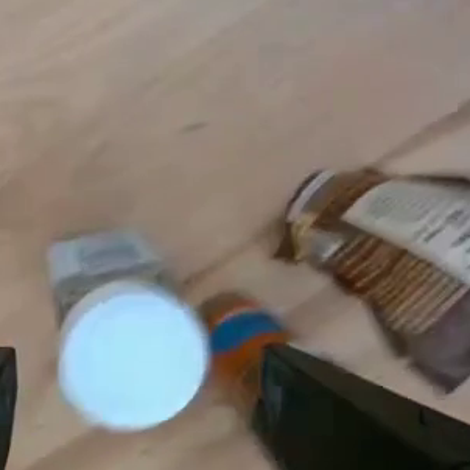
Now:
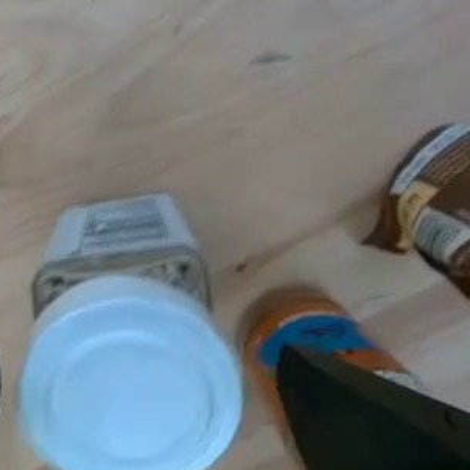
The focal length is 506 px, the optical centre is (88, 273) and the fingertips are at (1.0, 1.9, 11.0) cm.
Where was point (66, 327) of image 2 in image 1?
[91, 318]
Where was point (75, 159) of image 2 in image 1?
[56, 205]
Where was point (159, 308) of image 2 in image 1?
[150, 301]
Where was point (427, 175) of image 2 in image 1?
[309, 207]
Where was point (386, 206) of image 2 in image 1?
[285, 230]
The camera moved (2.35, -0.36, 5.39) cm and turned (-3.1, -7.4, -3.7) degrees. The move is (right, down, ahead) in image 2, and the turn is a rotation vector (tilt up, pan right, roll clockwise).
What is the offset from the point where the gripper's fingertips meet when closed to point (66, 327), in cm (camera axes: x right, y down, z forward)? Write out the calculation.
In image 1: (91, 318)
Lens distortion: small
With the camera's turn undone = (91, 318) rotated by (3.1, 7.4, 3.7) degrees = (155, 293)
Disparity in x = 155 - 66 = 89 px
Pixels from centre = 155 - 88 = 67 px
Depth = (focal length × move right - pixels from centre × move ahead) / disparity = (506 × 2.35 - 67 × 5.39) / 89 = (1189.1 - 361.13) / 89 = 827.97 / 89 = 9.3 cm
Right of the camera = (x - centre x) × depth / focal length = (66 - 88) × 9.3 / 506 = -0.4 cm
Down from the camera = (y - centre y) × depth / focal length = (327 - 273) × 9.3 / 506 = 1.0 cm
From the fingertips = (right, down, depth) - fingertips = (-0.4, 1.0, 9.3) - (1.0, 1.9, 11.0) = (-1.4, -0.9, -1.7) cm
Between the fingers? maybe
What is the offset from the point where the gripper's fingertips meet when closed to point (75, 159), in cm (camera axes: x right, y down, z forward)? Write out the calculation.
In image 1: (56, 205)
Lens distortion: small
With the camera's turn undone = (56, 205) rotated by (3.1, 7.4, 3.7) degrees = (127, 177)
Disparity in x = 127 - 75 = 52 px
Pixels from centre = 127 - 88 = 39 px
Depth = (focal length × move right - pixels from centre × move ahead) / disparity = (506 × 2.35 - 39 × 5.39) / 52 = (1189.1 - 210.21) / 52 = 978.89 / 52 = 18.8 cm
Right of the camera = (x - centre x) × depth / focal length = (75 - 88) × 18.8 / 506 = -0.5 cm
Down from the camera = (y - centre y) × depth / focal length = (159 - 273) × 18.8 / 506 = -4.2 cm
From the fingertips = (right, down, depth) - fingertips = (-0.5, -4.2, 18.8) - (1.0, 1.9, 11.0) = (-1.5, -6.1, 7.8) cm
Between the fingers? no
